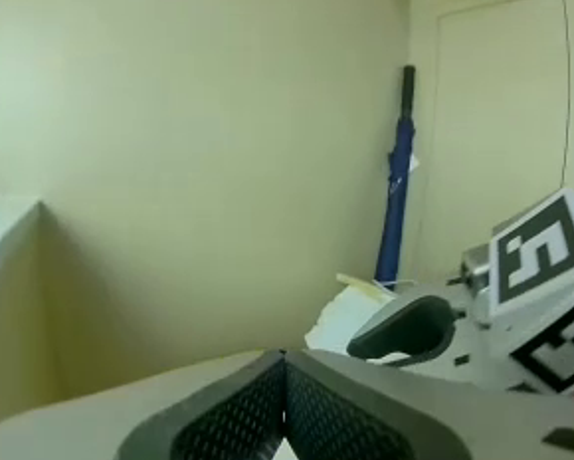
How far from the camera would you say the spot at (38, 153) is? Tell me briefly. Somewhere near 393 mm.
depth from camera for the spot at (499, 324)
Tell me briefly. Somewhere near 122 mm.
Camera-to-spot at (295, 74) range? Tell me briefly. Looks like 616 mm.
